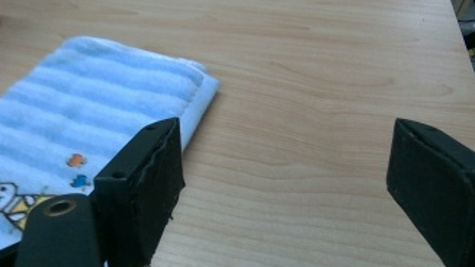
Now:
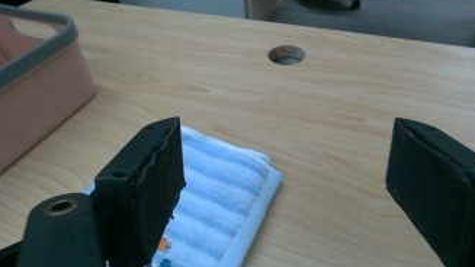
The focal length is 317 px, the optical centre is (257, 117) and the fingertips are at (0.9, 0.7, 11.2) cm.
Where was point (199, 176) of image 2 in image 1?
[122, 89]
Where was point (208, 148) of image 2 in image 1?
[132, 60]
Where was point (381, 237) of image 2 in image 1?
[328, 133]
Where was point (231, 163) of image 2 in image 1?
[159, 71]
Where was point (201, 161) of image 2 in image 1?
[124, 75]
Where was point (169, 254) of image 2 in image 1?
[84, 169]
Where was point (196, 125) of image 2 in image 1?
[119, 40]
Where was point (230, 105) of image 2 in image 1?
[162, 24]
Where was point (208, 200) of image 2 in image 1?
[133, 112]
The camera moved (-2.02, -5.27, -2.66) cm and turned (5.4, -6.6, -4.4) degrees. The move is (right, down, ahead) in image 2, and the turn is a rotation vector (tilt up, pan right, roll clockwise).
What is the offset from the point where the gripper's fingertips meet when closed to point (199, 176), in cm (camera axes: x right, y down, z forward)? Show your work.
In image 1: (122, 89)
Lens distortion: small
Corrected for the turn = (122, 89) rotated by (-5.4, 6.6, 4.4) degrees = (165, 111)
Shift in y = 111 − 176 = -65 px
Pixels from centre = 111 − 117 = -6 px
Depth = (focal length × move down − pixels from centre × move ahead) / shift = (317 × (-5.27) − (-6) × (-2.66)) / (-65) = (-1670.59 − 15.96) / (-65) = -1686.55 / (-65) = 25.9 cm
Right of the camera = (x − centre x) × depth / focal length = (199 − 257) × 25.9 / 317 = -4.7 cm
Down from the camera = (y − centre y) × depth / focal length = (176 − 117) × 25.9 / 317 = 4.8 cm
From the fingertips = (right, down, depth) − fingertips = (-4.7, 4.8, 25.9) − (0.9, 0.7, 11.2) = (-5.6, 4.1, 14.7) cm
Between the fingers? no
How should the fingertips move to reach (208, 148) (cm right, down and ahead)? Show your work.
In image 1: (132, 60)
Lens distortion: small
Corrected for the turn = (132, 60) rotated by (-5.4, 6.6, 4.4) degrees = (177, 84)
Shift in y = 84 − 148 = -64 px
Pixels from centre = 84 − 117 = -33 px
Depth = (focal length × move down − pixels from centre × move ahead) / shift = (317 × (-5.27) − (-33) × (-2.66)) / (-64) = (-1670.59 − 87.78) / (-64) = -1758.37 / (-64) = 27.5 cm
Right of the camera = (x − centre x) × depth / focal length = (208 − 257) × 27.5 / 317 = -4.3 cm
Down from the camera = (y − centre y) × depth / focal length = (148 − 117) × 27.5 / 317 = 2.7 cm
From the fingertips = (right, down, depth) − fingertips = (-4.3, 2.7, 27.5) − (0.9, 0.7, 11.2) = (-5.2, 2.0, 16.3) cm
Between the fingers? no
